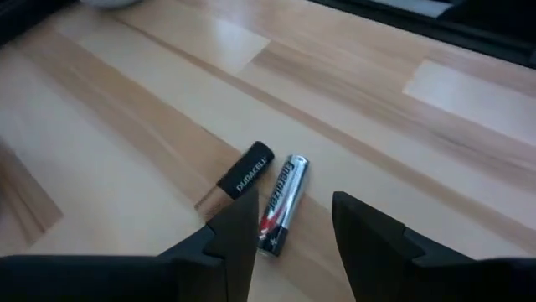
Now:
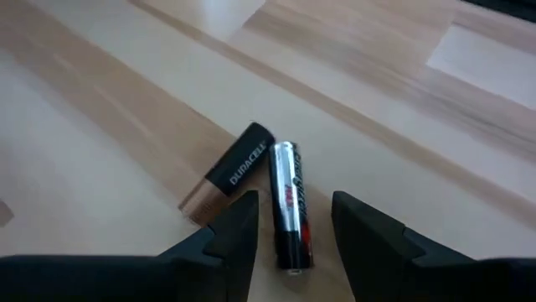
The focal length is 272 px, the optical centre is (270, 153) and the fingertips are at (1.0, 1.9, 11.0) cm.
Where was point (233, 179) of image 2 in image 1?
[239, 187]
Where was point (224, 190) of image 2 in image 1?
[232, 195]
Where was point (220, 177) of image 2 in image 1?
[229, 184]
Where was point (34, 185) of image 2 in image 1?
[79, 193]
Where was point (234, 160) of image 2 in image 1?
[240, 171]
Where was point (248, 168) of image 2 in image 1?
[251, 178]
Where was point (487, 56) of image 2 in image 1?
[454, 85]
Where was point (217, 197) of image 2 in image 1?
[225, 201]
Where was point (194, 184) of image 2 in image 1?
[207, 190]
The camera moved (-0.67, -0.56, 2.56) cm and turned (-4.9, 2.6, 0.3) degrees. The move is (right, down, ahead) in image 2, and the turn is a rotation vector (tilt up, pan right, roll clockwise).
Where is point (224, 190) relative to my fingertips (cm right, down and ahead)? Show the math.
Match in image 1: (232, 195)
Lens distortion: small
Without the rotation = (232, 195) rotated by (4.9, -2.6, -0.3) degrees = (220, 172)
Disparity in y = 172 − 190 = -18 px
Pixels from centre = 172 − 153 = 19 px
Depth = (focal length × move down − pixels from centre × move ahead) ÷ disparity = (272 × (-0.56) − 19 × 2.56) ÷ (-18) = (-152.32 − 48.64) ÷ (-18) = -200.96 ÷ (-18) = 11.2 cm
Right of the camera = (x − centre x) × depth ÷ focal length = (224 − 270) × 11.2 ÷ 272 = -1.9 cm
Down from the camera = (y − centre y) × depth ÷ focal length = (190 − 153) × 11.2 ÷ 272 = 1.5 cm
From the fingertips = (right, down, depth) − fingertips = (-1.9, 1.5, 11.2) − (1.0, 1.9, 11.0) = (-2.9, -0.4, 0.2) cm
Would the fingertips close on that exact spot? maybe
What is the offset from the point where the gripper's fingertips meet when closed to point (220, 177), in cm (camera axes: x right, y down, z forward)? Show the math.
Match in image 1: (229, 184)
Lens distortion: small
Without the rotation = (229, 184) rotated by (4.9, -2.6, -0.3) degrees = (217, 161)
Disparity in y = 161 − 177 = -16 px
Pixels from centre = 161 − 153 = 8 px
Depth = (focal length × move down − pixels from centre × move ahead) ÷ disparity = (272 × (-0.56) − 8 × 2.56) ÷ (-16) = (-152.32 − 20.48) ÷ (-16) = -172.8 ÷ (-16) = 10.8 cm
Right of the camera = (x − centre x) × depth ÷ focal length = (220 − 270) × 10.8 ÷ 272 = -2.0 cm
Down from the camera = (y − centre y) × depth ÷ focal length = (177 − 153) × 10.8 ÷ 272 = 1.0 cm
From the fingertips = (right, down, depth) − fingertips = (-2.0, 1.0, 10.8) − (1.0, 1.9, 11.0) = (-3.0, -0.9, -0.2) cm
Would the fingertips close on that exact spot? maybe
